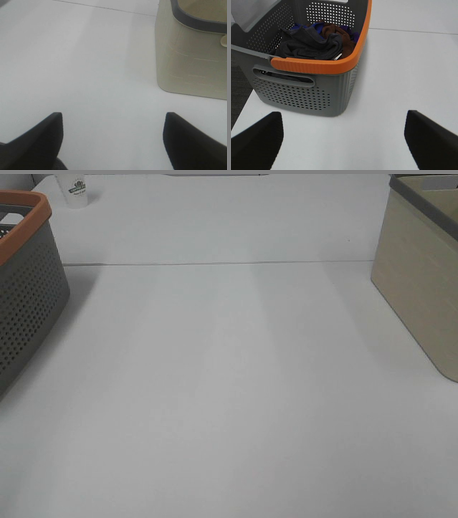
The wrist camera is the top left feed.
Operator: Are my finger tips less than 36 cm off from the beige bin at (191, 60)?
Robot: Yes.
